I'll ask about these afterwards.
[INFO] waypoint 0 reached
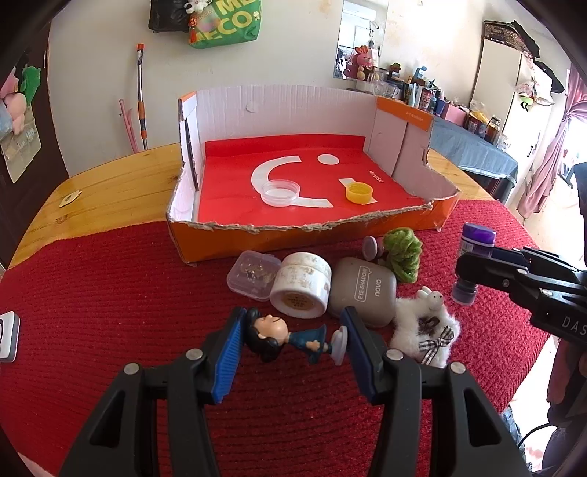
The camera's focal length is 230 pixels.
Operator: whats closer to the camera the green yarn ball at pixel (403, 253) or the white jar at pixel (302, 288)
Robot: white jar
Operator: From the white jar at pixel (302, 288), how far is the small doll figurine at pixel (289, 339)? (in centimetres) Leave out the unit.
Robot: 3.0
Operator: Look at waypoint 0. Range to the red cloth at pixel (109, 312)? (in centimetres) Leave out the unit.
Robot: 13.0
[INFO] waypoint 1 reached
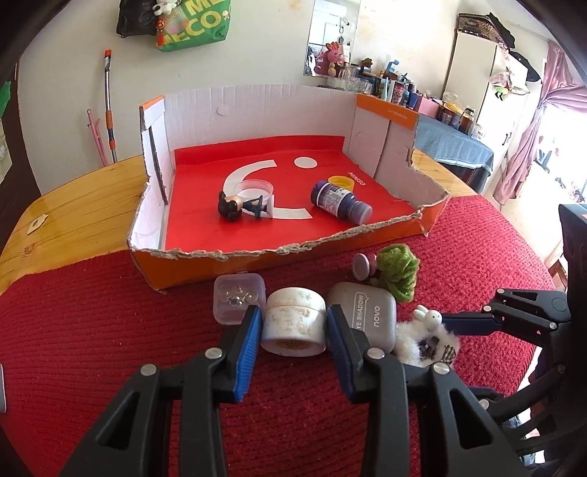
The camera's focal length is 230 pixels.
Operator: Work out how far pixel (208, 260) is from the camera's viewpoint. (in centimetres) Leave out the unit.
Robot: 12.3
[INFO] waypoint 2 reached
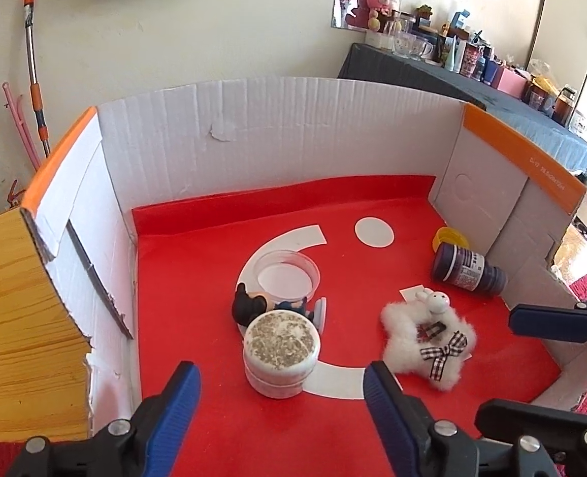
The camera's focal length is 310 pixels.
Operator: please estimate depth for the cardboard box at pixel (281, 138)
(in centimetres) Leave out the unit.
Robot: 20.7
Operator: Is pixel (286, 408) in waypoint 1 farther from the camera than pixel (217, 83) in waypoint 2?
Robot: No.
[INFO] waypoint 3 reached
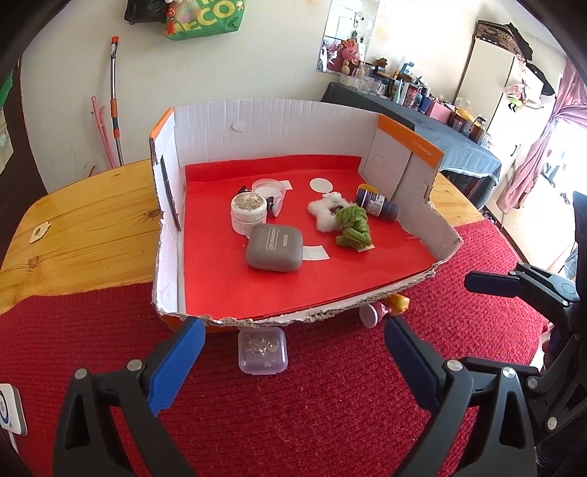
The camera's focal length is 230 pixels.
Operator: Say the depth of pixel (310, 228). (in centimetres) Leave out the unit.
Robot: 24.0
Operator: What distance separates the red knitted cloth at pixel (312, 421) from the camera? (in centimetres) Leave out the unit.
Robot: 12.4
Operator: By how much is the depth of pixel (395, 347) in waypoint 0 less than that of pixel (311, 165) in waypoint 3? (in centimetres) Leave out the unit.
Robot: 17.8
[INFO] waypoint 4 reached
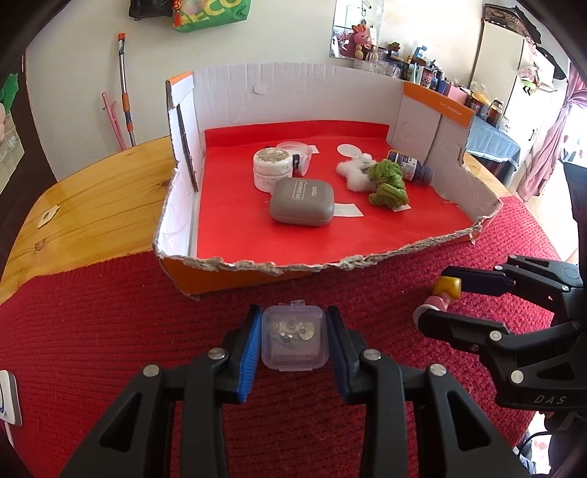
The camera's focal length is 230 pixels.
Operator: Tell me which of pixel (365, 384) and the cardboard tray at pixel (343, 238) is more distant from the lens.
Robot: cardboard tray at pixel (343, 238)
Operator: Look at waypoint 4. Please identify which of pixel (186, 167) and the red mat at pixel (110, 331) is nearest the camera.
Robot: red mat at pixel (110, 331)
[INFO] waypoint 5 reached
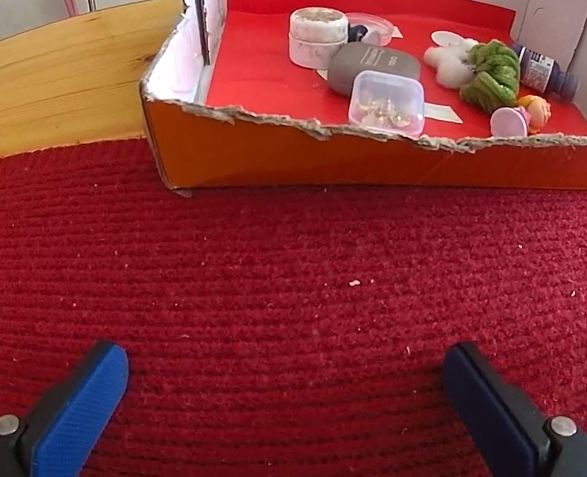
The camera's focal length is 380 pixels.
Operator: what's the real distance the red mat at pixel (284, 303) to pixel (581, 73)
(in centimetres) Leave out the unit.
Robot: 27.4
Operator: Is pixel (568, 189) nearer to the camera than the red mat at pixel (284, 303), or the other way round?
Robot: red mat at pixel (284, 303)
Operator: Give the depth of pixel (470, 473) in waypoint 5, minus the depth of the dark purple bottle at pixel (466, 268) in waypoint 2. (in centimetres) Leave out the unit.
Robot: -10.3
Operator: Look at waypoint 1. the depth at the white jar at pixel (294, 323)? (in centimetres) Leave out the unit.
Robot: 10.6
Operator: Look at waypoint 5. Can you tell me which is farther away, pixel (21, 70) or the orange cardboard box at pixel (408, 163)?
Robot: pixel (21, 70)
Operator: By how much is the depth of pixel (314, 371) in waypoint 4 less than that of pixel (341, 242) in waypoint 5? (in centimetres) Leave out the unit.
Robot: 2.6
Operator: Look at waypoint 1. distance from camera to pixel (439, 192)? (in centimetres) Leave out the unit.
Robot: 19.2
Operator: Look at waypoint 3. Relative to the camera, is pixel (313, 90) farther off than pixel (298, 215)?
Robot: Yes.
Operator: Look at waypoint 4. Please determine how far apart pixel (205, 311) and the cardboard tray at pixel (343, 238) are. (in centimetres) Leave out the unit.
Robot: 10.8
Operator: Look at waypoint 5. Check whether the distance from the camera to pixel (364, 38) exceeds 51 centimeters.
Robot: No.
